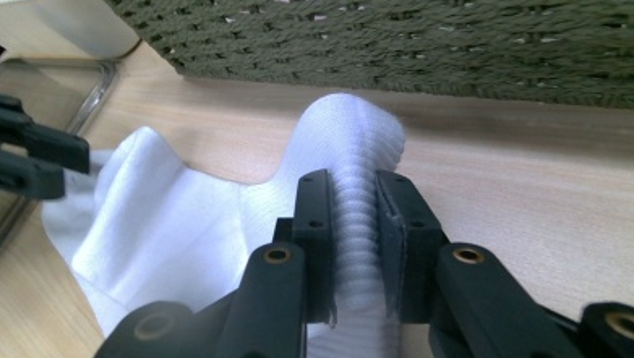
### What distance separates the spot at pixel <592, 81> from the camera, in cm?
12.6 cm

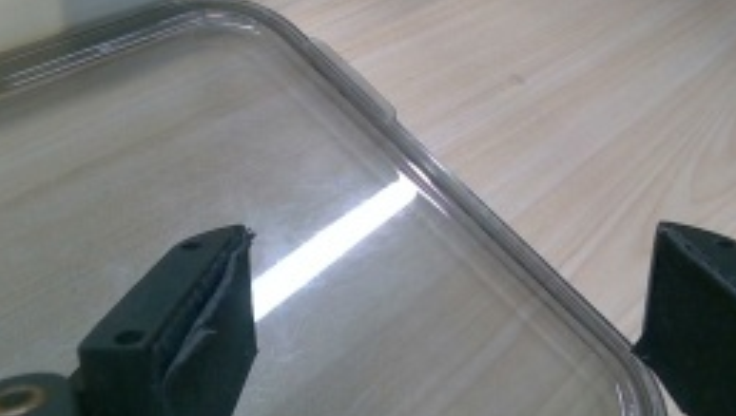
### What distance separates the spot at pixel <620, 394> from the camera, in cm?
17.0 cm

